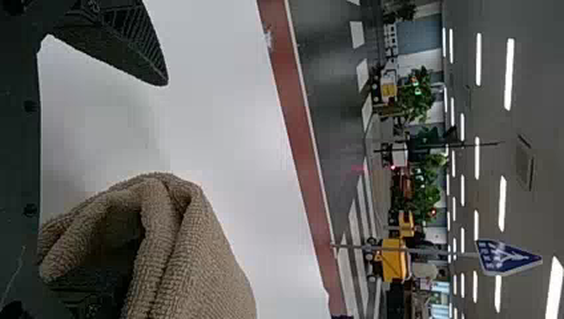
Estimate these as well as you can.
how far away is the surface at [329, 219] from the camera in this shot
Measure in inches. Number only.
139.7

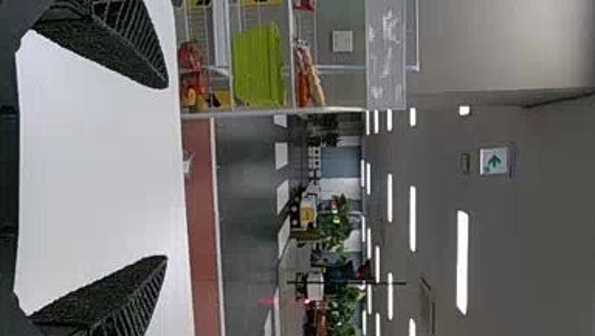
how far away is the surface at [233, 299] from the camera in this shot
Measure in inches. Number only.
143.2

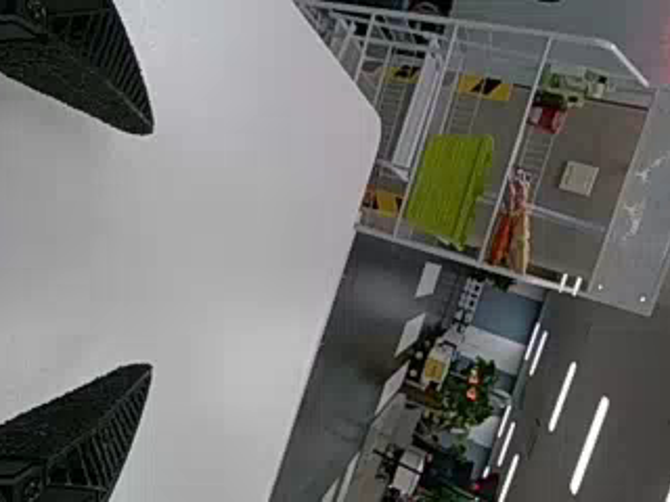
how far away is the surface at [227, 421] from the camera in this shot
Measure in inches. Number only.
15.8

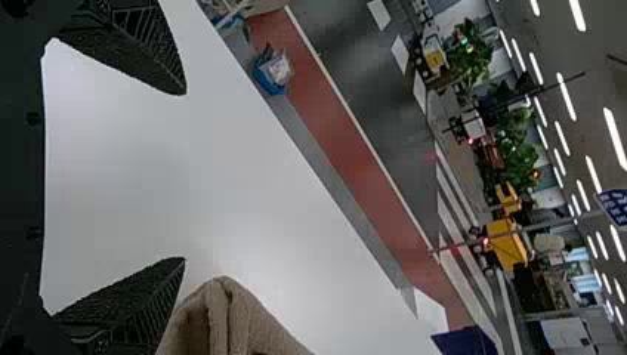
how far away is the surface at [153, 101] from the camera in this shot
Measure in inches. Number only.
11.6

